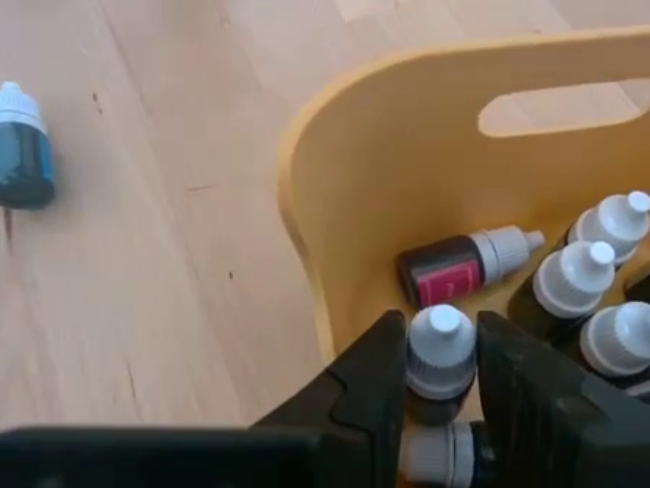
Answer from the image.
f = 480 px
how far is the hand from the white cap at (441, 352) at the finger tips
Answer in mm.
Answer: 11
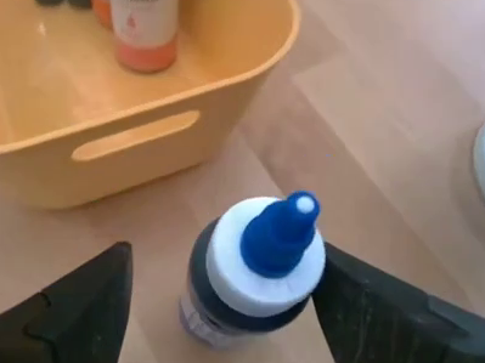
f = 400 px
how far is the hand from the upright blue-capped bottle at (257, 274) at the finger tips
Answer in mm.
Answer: 23
